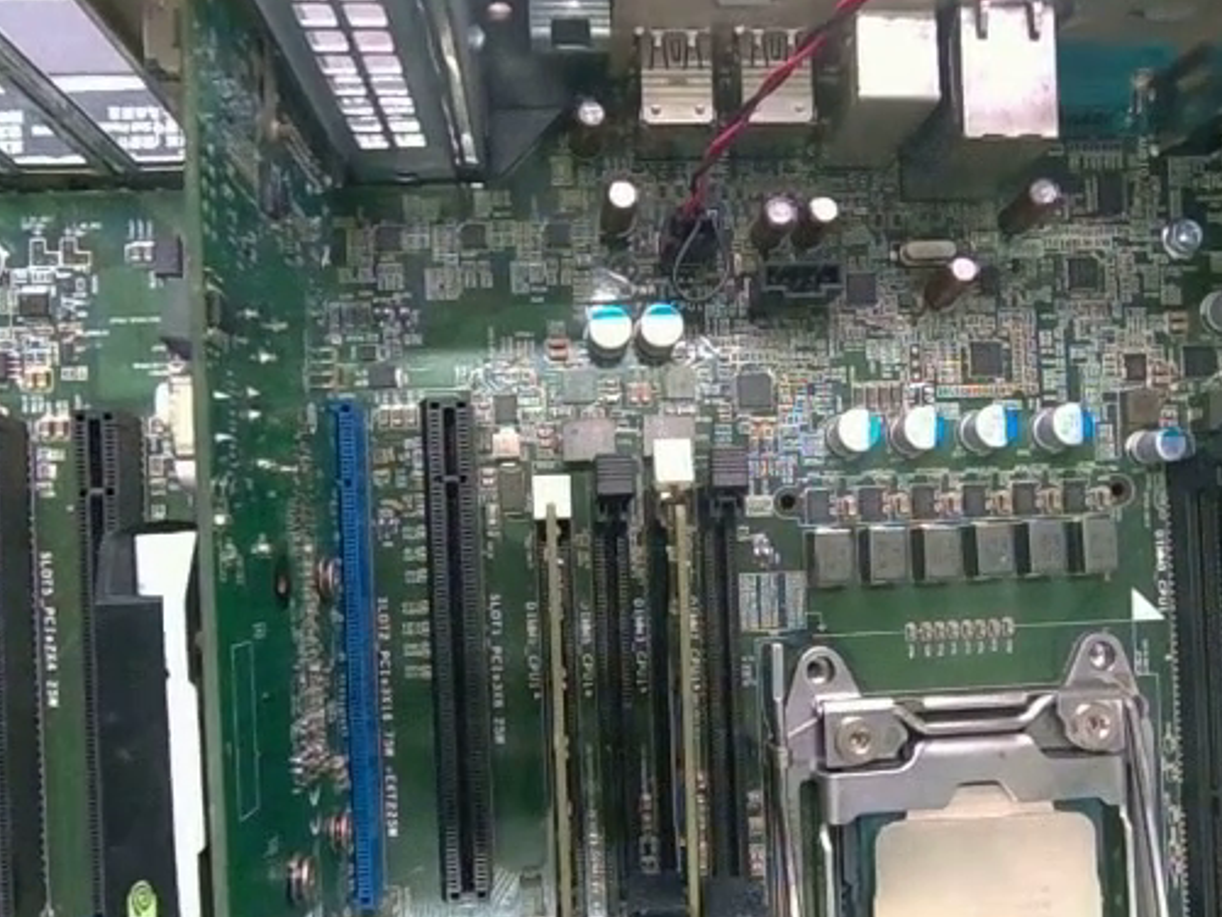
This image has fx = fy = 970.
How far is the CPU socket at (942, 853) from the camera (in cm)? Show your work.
Real span ≈ 7.7 cm
Endpoints: (775, 859), (1165, 847)
Span in pixels = √((1165 - 775)² + (859 - 847)²) = 390 px
Distance from the camera = focal length × real span / span in pixels = 970 × 7.7 / 390 = 19.2 cm
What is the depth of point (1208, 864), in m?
0.188
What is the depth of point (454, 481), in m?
0.177
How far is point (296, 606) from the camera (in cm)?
13.9
